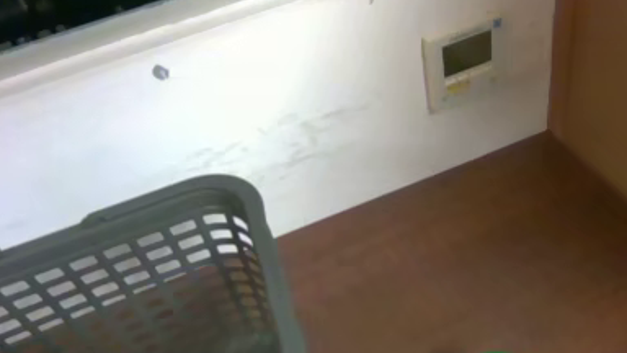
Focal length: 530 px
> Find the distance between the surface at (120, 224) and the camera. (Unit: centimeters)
Roughly 57.1 centimetres.
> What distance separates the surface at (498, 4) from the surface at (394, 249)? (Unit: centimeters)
Roughly 38.8 centimetres.
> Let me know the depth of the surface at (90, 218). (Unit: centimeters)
Roughly 57.8 centimetres.
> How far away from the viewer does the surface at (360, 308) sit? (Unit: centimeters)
Roughly 73.7 centimetres.
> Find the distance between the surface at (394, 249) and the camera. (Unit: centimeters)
Roughly 79.9 centimetres.
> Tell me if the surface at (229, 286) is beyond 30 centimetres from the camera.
Yep.
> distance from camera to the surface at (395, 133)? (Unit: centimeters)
Roughly 81.7 centimetres.
